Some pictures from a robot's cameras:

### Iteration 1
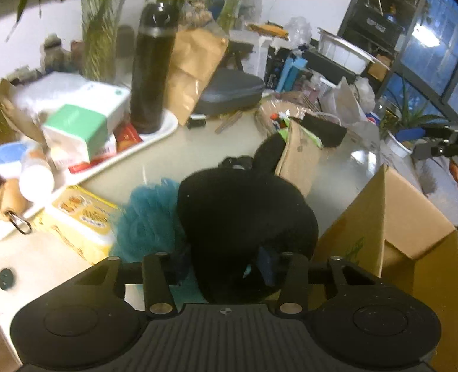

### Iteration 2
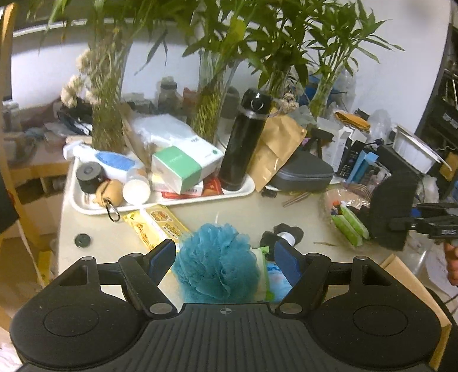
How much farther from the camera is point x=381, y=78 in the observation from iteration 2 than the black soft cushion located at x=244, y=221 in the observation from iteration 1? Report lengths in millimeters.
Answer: 878 mm

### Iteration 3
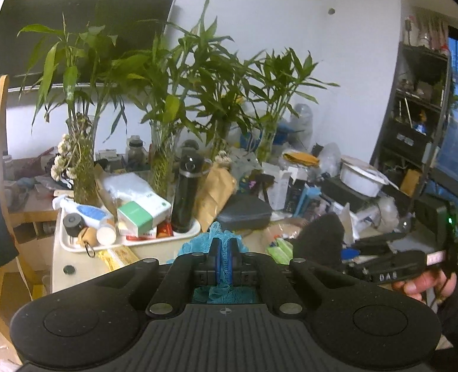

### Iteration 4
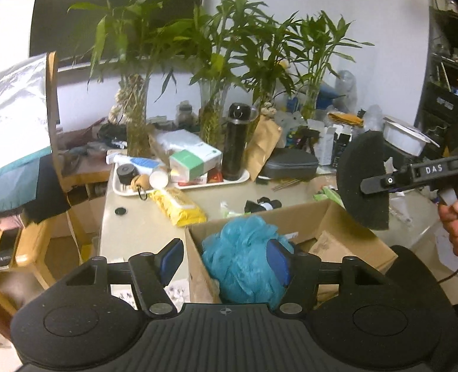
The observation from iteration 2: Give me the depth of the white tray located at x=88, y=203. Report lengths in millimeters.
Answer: about 365 mm
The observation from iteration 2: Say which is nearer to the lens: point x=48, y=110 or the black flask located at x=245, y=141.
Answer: the black flask located at x=245, y=141
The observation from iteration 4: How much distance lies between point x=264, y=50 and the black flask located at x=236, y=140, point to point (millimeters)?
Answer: about 439 mm
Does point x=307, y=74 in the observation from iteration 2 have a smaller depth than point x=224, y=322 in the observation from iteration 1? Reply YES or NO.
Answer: NO
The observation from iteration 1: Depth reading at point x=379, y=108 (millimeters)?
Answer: about 909 mm
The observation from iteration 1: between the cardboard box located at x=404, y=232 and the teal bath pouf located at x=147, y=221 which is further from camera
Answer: the cardboard box
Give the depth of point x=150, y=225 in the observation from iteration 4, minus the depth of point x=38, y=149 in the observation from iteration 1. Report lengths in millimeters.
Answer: 262 mm
